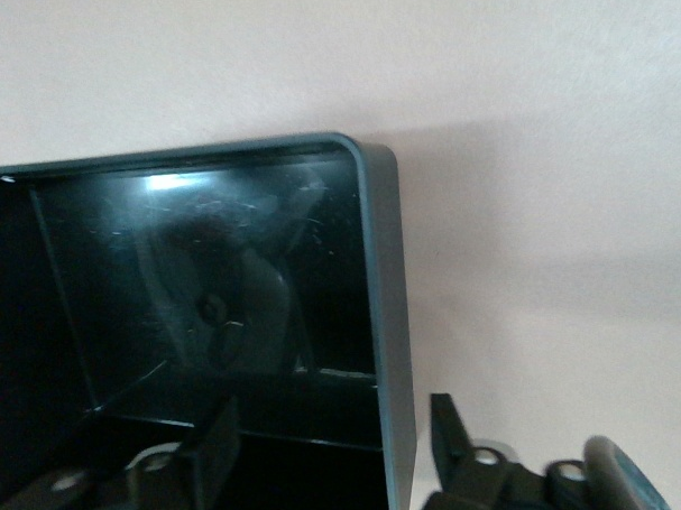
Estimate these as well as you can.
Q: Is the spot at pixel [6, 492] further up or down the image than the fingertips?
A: In the image, the spot at pixel [6, 492] appears further down.
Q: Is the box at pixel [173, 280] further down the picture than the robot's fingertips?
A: No.
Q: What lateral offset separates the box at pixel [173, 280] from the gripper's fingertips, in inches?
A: The lateral offset of the box at pixel [173, 280] from the gripper fingertips is 5.1 in left.
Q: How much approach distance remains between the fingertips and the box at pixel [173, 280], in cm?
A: Along the tool axis, the box at pixel [173, 280] sits beyond the tool tip by 16.5 cm.
